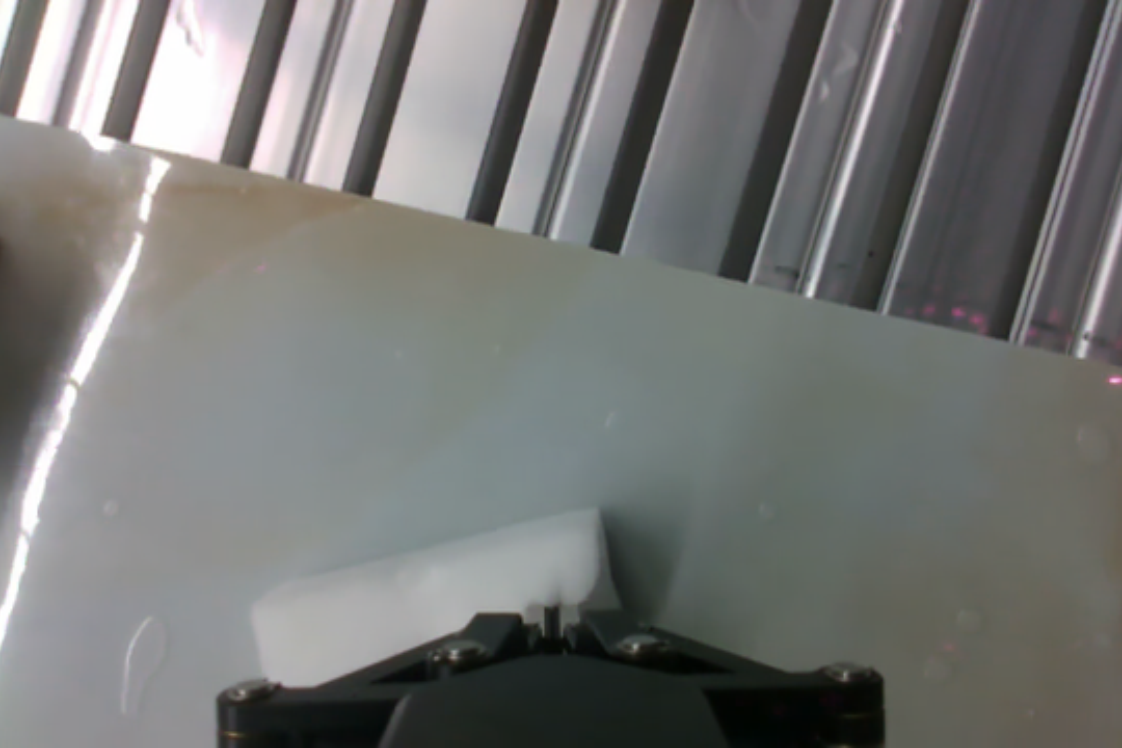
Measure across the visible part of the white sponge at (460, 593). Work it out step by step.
True size ~ 10.5 cm
Endpoints: (259, 644), (605, 557)
Size in the image = sqrt((605 - 259)**2 + (644 - 557)**2) = 357 px
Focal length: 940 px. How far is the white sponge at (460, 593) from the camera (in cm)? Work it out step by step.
Depth = focal length * true size / size in the image = 940 * 10.5 / 357 = 27.6 cm
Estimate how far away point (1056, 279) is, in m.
0.276
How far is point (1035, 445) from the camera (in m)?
0.274
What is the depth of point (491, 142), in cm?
29.0
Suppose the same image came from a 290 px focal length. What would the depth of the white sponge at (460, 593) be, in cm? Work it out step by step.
Depth = focal length * true size / size in the image = 290 * 10.5 / 357 = 8.5 cm
